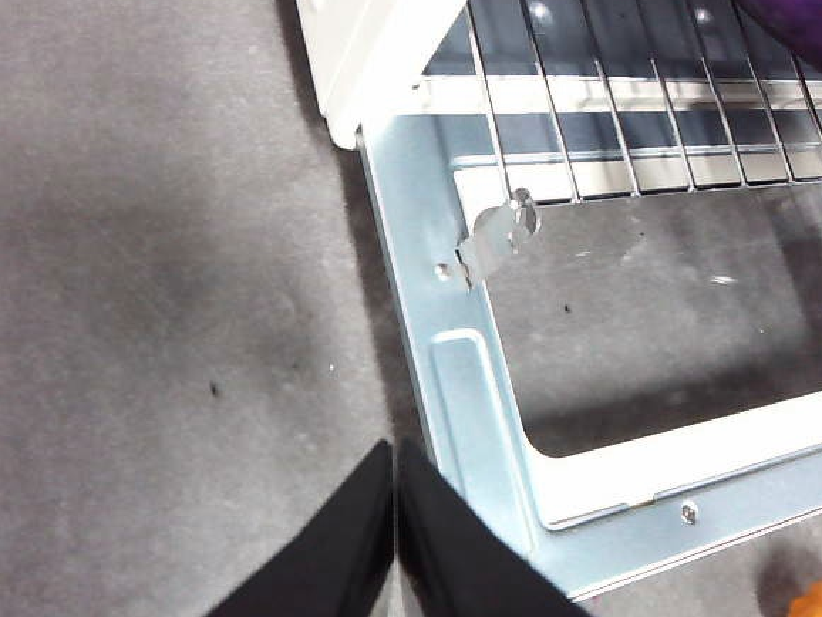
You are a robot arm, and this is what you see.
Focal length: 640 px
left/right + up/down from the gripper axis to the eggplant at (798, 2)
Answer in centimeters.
Shift 15.8 centimeters to the right and 9.2 centimeters up.
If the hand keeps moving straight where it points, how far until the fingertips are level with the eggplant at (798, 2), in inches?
Close to 6.9 inches.
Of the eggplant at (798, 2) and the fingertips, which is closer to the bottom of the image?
The fingertips are nearer the bottom of the image than the eggplant at (798, 2).
